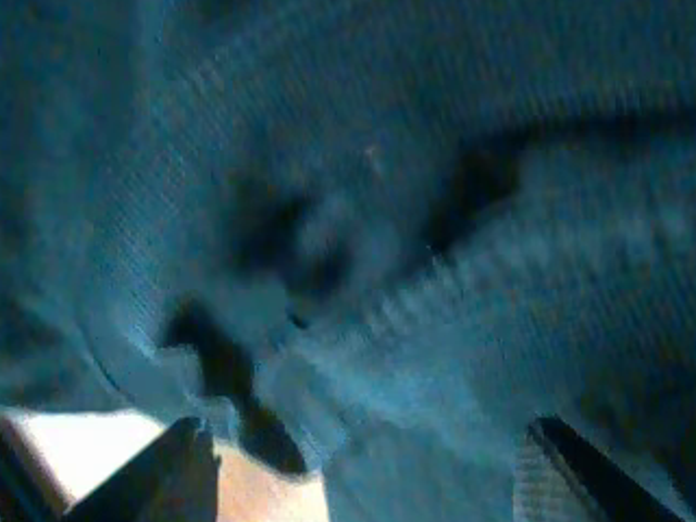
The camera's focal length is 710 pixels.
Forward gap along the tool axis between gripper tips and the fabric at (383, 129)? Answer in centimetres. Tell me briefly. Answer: About 1.2 centimeters, forward only.
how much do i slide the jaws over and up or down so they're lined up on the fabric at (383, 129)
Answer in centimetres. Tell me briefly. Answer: Roughly 0.2 centimeters to the right and 4.1 centimeters up.
